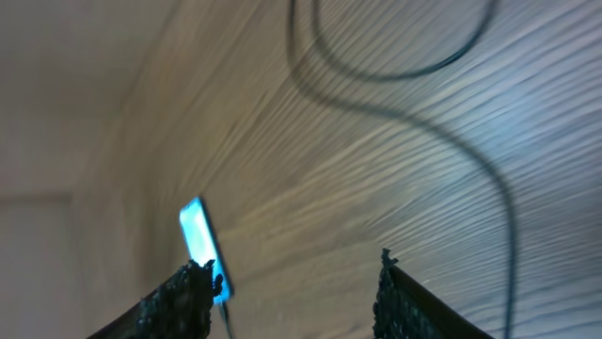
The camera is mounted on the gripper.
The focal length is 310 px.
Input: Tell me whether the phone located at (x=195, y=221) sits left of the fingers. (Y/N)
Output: Y
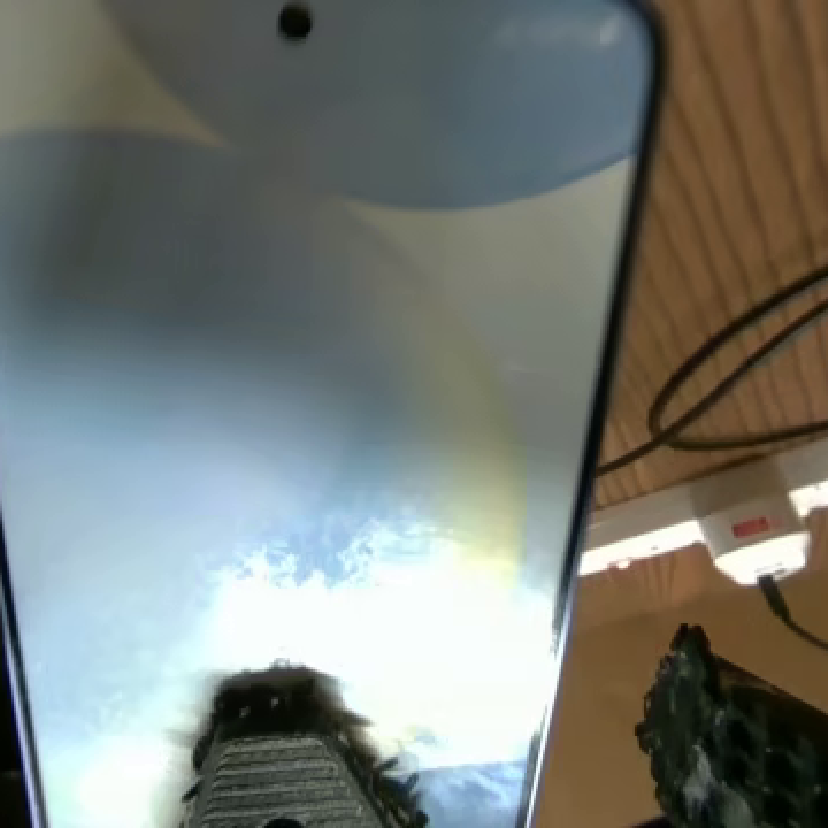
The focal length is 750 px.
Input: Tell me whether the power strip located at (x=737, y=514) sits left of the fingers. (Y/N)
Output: N
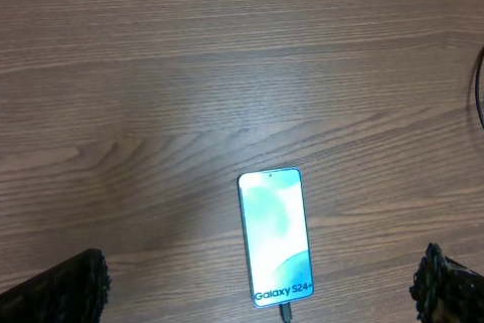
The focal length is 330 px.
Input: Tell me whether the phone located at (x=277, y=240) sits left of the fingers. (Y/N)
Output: N
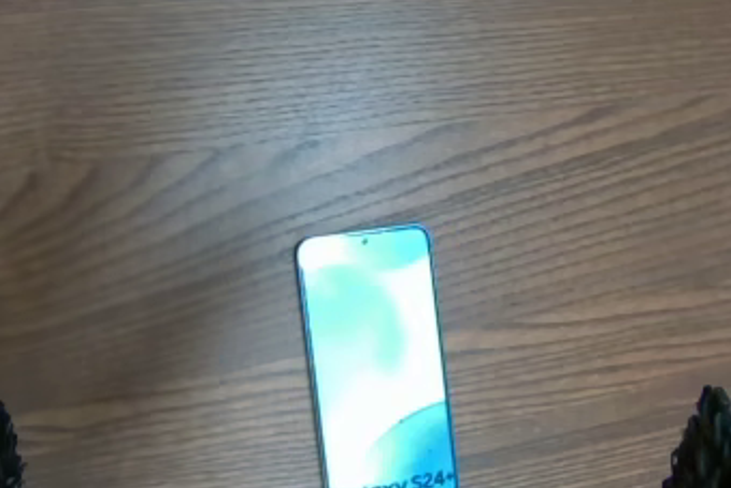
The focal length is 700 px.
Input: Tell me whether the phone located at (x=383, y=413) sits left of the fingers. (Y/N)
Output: N
